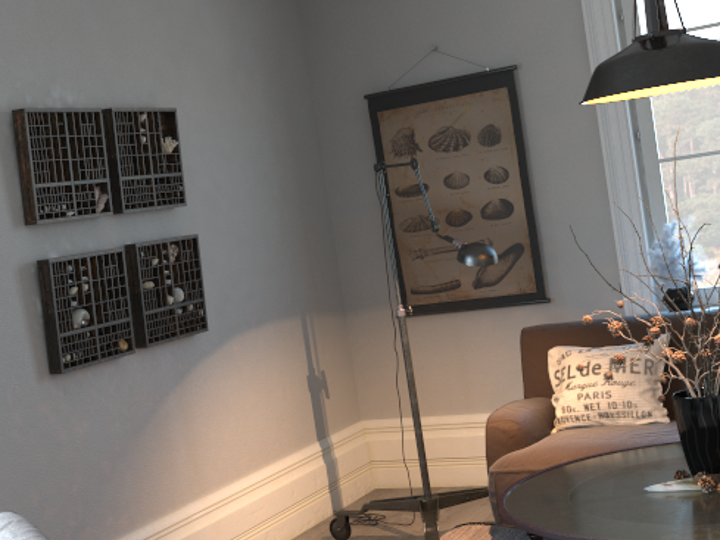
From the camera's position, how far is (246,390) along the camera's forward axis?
584 centimetres

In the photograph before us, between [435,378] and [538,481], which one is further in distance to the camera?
[435,378]

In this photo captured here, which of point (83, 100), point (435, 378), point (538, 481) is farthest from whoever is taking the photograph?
point (435, 378)

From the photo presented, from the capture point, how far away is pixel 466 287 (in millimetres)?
6499

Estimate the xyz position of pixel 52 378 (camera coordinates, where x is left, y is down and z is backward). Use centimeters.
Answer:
(111, 39, -462)

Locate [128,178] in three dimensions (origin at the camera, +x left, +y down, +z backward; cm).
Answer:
(91, -36, -508)

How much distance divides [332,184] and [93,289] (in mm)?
2191

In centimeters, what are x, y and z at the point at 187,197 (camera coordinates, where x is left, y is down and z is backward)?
(74, -31, -557)

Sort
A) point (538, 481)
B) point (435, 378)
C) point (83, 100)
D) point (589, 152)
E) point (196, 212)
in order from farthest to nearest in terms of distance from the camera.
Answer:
point (435, 378), point (589, 152), point (196, 212), point (83, 100), point (538, 481)

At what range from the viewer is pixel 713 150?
237 inches

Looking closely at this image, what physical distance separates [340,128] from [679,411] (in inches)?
123

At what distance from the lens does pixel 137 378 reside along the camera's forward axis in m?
5.09

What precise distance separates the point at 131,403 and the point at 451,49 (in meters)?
2.50

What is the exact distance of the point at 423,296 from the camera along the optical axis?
6604 mm

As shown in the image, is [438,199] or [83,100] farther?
[438,199]

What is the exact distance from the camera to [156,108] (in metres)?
5.29

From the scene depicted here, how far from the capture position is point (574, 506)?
394cm

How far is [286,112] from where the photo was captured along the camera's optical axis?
6.49 m

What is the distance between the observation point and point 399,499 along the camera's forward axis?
5.68m

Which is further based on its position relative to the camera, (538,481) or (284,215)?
(284,215)

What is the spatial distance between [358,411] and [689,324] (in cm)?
311

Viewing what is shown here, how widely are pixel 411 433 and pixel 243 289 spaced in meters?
1.35

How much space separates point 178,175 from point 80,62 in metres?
0.68
